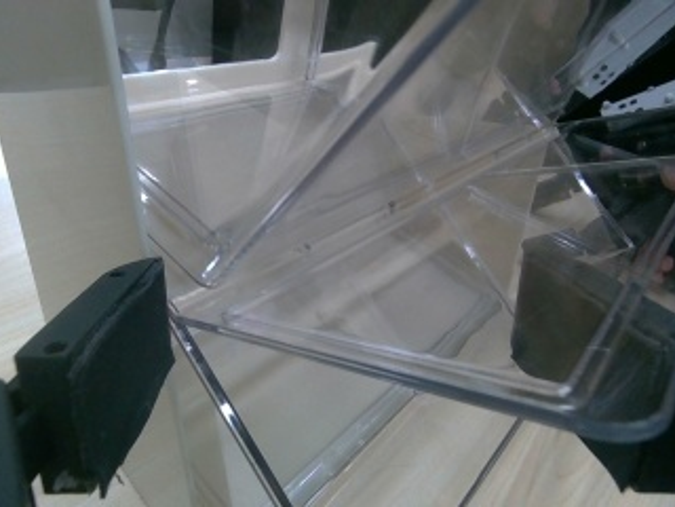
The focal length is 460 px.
| distance camera to the point at column 5, row 85 | 118mm |
| the point at column 235, row 370 vs the cream side post at column 60, row 159 farther | the point at column 235, row 370 |
| point-to-point distance the cream side post at column 60, row 159–the point at column 83, row 113 | 26mm |
| point-to-point distance the point at column 5, row 85–the point at column 332, row 383 | 200mm |
| nearer item, the point at column 262, row 448 vs the point at column 332, row 383 | the point at column 262, row 448 |
